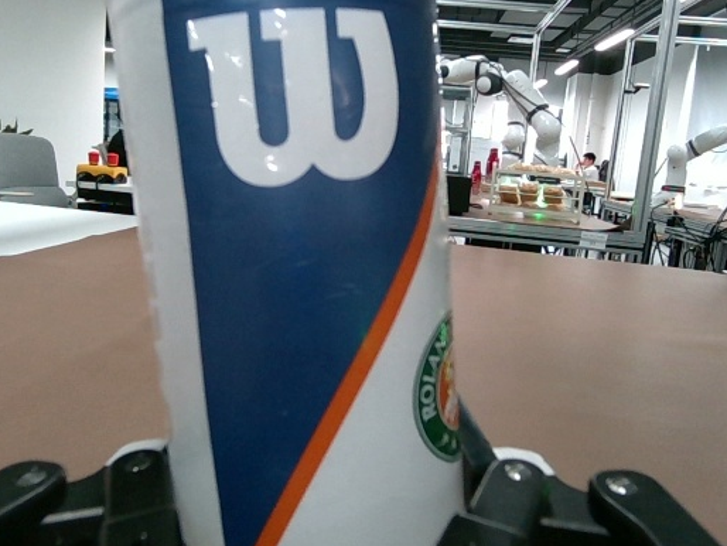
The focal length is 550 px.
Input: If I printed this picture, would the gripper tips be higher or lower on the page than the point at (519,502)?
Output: higher
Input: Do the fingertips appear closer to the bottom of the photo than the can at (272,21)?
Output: yes
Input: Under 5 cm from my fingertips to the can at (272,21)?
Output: no
